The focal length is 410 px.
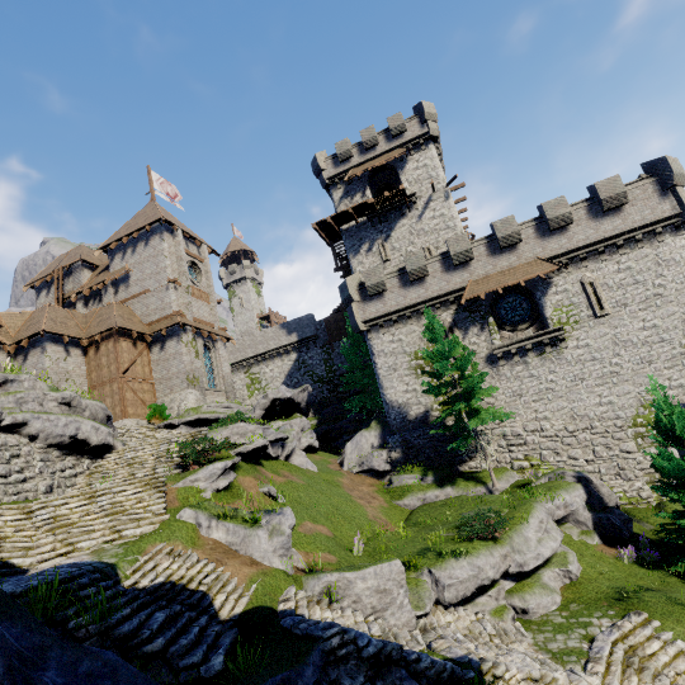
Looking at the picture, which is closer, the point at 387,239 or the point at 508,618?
the point at 508,618

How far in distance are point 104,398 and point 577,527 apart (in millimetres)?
28900

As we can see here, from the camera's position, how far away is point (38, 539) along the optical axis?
11.3 meters

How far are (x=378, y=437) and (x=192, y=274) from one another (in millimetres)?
21108

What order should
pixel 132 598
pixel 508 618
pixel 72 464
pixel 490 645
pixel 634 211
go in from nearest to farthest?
pixel 132 598, pixel 490 645, pixel 508 618, pixel 72 464, pixel 634 211

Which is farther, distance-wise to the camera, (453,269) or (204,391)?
(204,391)

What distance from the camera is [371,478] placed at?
25.7 m

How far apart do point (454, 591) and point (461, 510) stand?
5.95m

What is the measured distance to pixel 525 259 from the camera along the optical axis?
26.2 metres

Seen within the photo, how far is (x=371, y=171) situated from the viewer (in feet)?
123

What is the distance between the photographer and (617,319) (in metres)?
24.3

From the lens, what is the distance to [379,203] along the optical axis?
35.6 m

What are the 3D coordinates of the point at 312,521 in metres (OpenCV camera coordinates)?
(-1.22, 7.30, 16.15)

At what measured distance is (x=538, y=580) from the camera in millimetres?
14803

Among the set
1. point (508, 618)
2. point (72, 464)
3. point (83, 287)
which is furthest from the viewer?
point (83, 287)

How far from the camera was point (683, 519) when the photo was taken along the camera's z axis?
1519 centimetres

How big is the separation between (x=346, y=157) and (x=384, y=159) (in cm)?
369

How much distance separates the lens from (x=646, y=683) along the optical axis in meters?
10.4

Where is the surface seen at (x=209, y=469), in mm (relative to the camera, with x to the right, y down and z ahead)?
(-5137, 4949, 15371)

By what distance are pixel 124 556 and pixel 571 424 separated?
927 inches

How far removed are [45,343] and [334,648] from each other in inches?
1094

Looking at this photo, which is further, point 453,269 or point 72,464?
point 453,269

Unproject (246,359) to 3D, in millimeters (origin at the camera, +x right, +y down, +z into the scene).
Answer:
(-11141, 2057, 46712)
